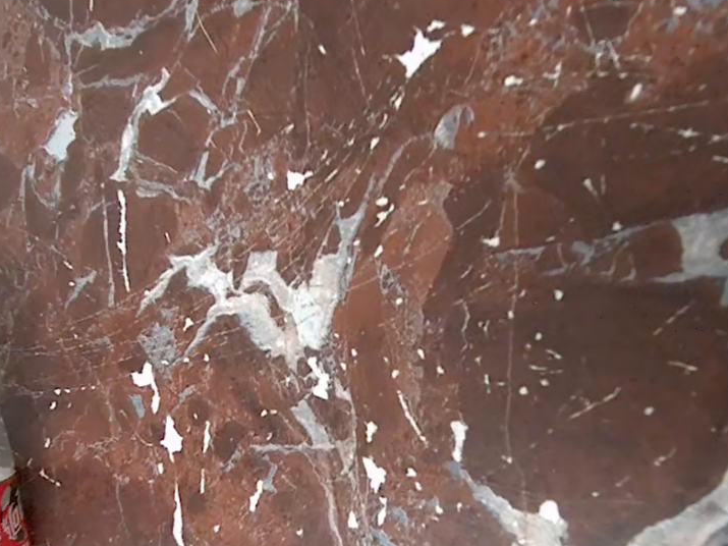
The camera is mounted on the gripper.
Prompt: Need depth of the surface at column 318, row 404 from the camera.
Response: Approx. 20.6 centimeters

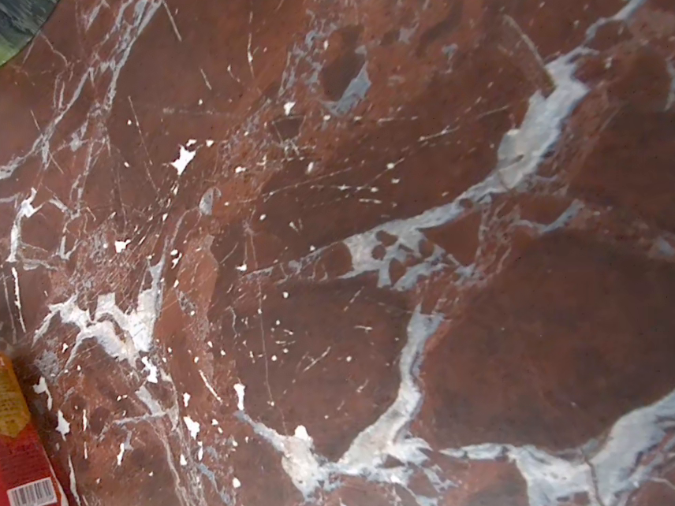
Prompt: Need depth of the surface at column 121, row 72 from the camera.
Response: Approx. 24.8 centimeters

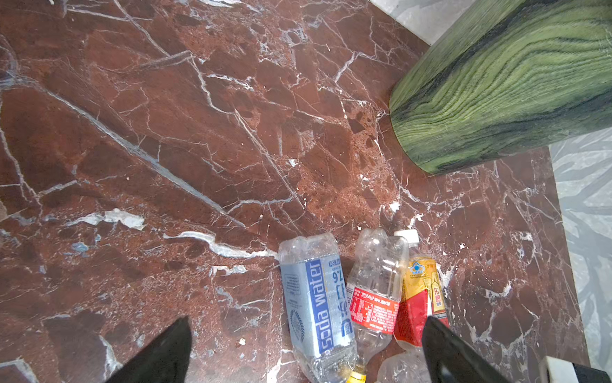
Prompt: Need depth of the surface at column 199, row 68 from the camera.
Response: Approx. 28.3 centimeters

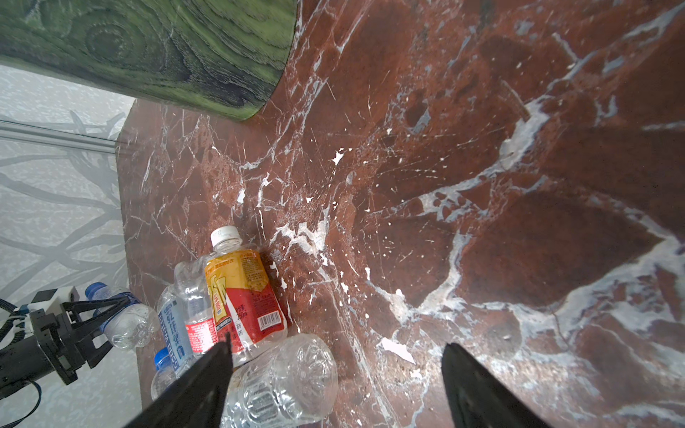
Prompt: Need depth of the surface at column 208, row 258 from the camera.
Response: Approx. 28.4 centimeters

